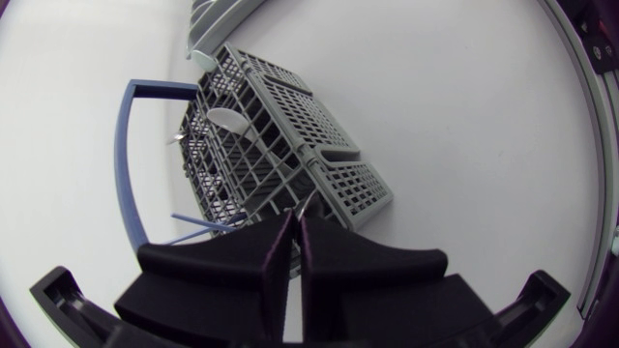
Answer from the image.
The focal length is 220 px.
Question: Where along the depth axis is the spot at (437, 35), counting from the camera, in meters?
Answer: Approx. 0.178 m.

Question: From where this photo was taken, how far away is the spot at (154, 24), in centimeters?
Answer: Approx. 60.7 cm.

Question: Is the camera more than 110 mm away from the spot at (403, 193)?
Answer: Yes.

